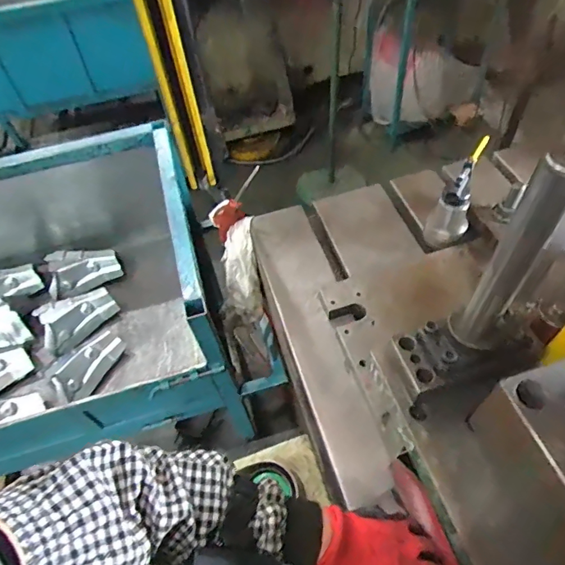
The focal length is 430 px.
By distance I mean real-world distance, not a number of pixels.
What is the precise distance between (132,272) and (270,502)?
106.2 centimetres

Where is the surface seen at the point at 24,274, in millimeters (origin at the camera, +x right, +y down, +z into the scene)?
(-762, -24, 1278)

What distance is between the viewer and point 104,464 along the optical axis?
1.142 ft

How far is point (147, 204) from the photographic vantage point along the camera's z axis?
4.433 feet

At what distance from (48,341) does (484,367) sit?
108.8 centimetres

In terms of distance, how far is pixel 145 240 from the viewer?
145.0cm

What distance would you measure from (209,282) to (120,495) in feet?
4.464

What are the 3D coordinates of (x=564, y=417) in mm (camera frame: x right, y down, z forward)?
(240, 115, 368)

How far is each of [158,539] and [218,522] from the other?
2.13 inches

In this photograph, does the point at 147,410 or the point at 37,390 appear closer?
the point at 147,410

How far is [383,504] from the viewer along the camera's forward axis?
1.662ft

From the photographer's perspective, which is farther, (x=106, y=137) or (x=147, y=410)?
(x=106, y=137)

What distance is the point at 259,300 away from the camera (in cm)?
90.7

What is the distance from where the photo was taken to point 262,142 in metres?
2.830

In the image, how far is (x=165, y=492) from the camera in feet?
1.206

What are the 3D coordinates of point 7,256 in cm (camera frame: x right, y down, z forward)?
(-79.3, -7.5, 124.8)

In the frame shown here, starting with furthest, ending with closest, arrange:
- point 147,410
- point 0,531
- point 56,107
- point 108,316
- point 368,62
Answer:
point 368,62 > point 56,107 > point 108,316 > point 147,410 > point 0,531

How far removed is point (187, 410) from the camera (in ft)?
3.557

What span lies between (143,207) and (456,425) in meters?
1.147

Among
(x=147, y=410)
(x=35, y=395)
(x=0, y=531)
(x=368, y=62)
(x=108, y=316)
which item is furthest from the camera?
(x=368, y=62)

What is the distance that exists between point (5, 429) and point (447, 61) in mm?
2711

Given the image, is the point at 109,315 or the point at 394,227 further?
the point at 109,315

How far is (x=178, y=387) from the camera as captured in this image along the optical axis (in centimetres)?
96.2
